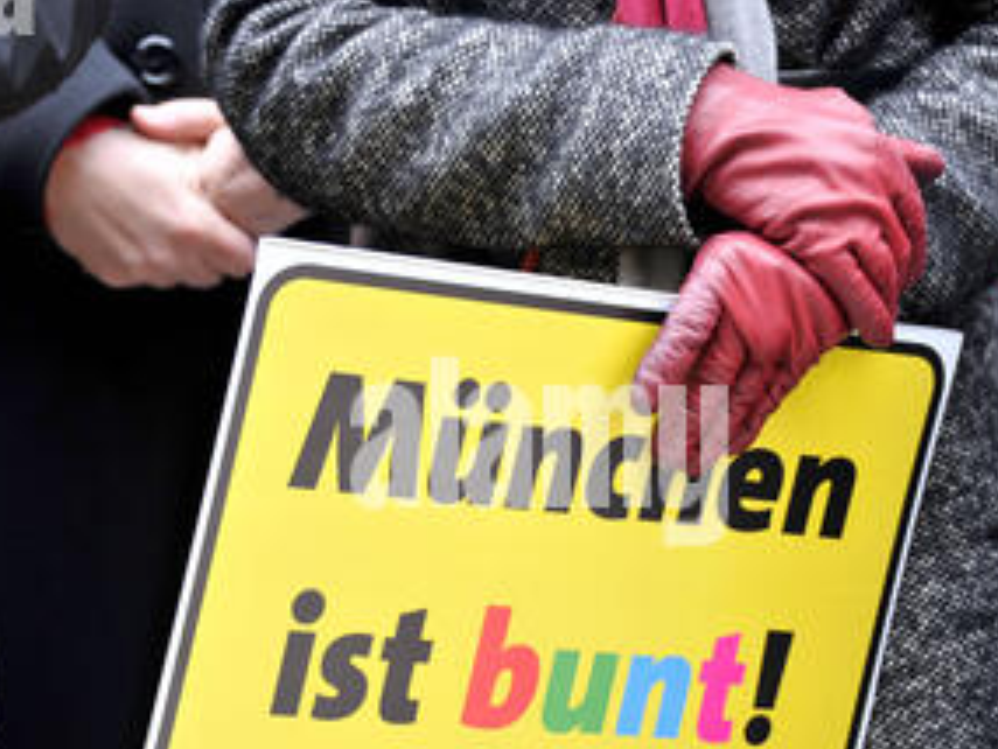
[request] Can you tell how far the red leather glove @ (814,187) is from the camera?
[reply] Somewhere near 1.53 m.
[request] How far does the camera sit from the yellow protest sign?
[reply] About 1.60 m.
[request] From the camera, how far is the point at (61,428)?
[reply] 2.14 m.
[request] Estimate depth: the point at (929,736).
[reply] Close to 1.73 m.
[request] At what distance from the camera does the point at (54,747) appear?
[reply] The camera is 2.20 m from the point at (54,747).
